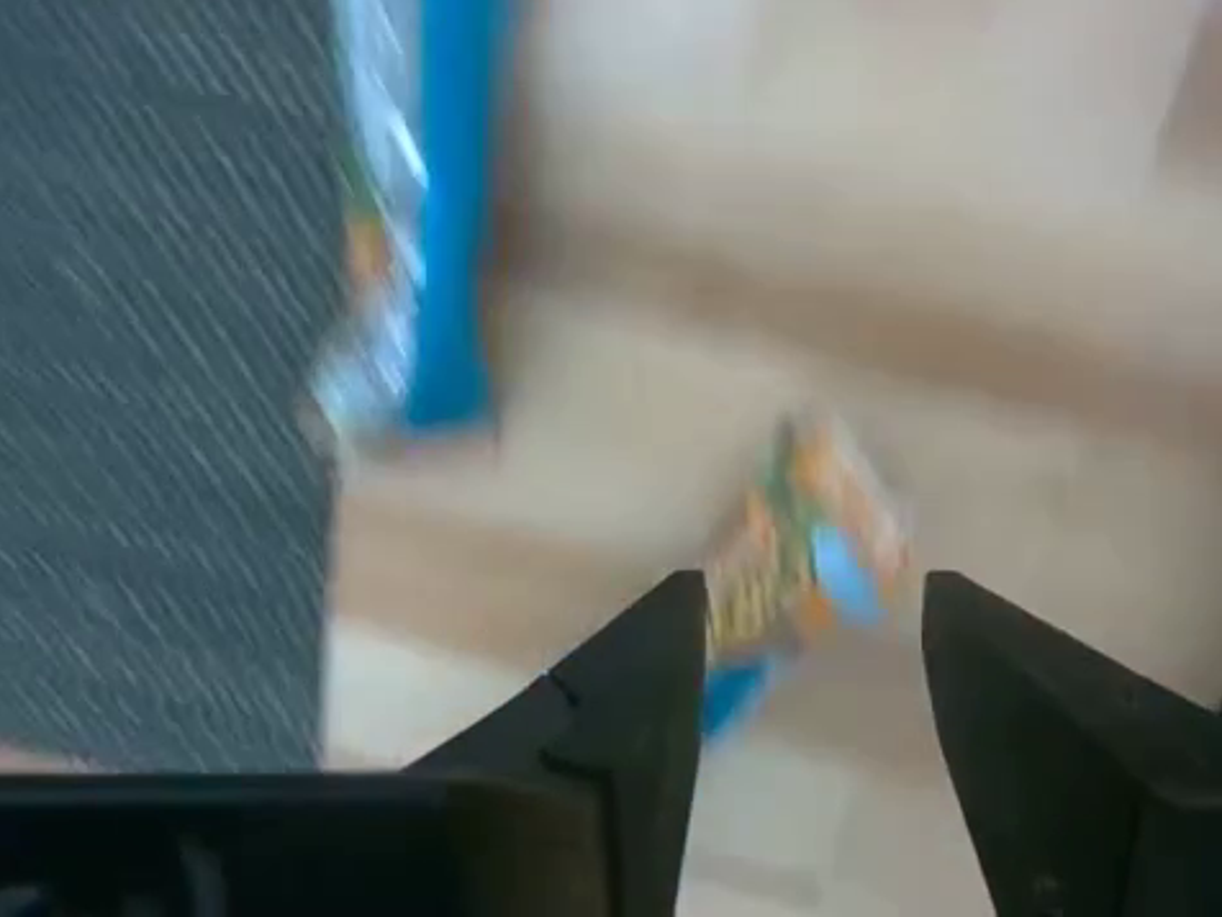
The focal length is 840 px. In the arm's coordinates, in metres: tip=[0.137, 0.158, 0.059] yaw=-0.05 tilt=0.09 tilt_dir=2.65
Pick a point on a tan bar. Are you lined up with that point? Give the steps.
Tan bar: at (786, 571)
Where the gripper would land: (815, 435)
Gap right in the picture ≈ -0.006 m
Gap up in the picture ≈ -0.027 m
Picture right, in the arm's axes = (cos(yaw), sin(yaw)) = (cos(-0.05), sin(-0.05)) = (0.999, -0.050)
Picture up, in the arm's axes = (-sin(yaw), cos(yaw)) = (0.050, 0.999)
Move = gap right × picture right + gap up × picture up = -0.006 × (0.999, -0.050) + (-0.027) × (0.050, 0.999) = (-0.007, -0.027) m
Target = tip + move = (0.137, 0.158) + (-0.007, -0.027) = (0.130, 0.131) m
Length of the move = √((-0.007)² + (-0.027)²) = 0.028 m
Lined up (within 0.02 m)? 0.028 ≥ 0.02, so no
